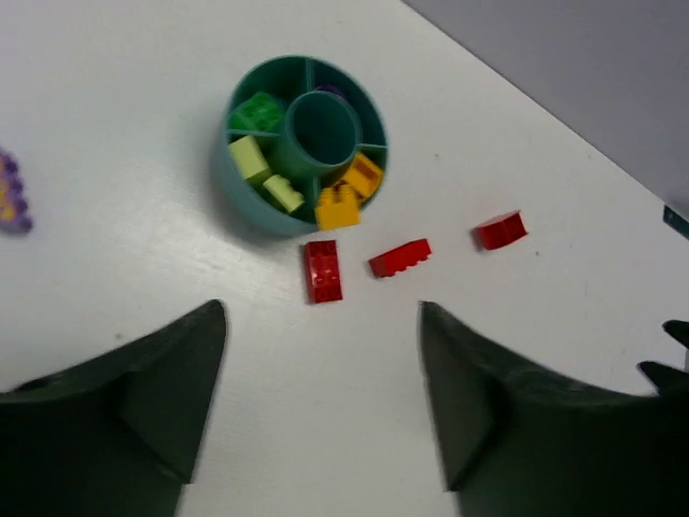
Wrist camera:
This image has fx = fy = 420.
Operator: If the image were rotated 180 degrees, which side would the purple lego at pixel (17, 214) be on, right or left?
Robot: Right.
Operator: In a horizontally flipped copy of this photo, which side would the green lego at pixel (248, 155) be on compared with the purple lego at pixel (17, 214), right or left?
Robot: Left.
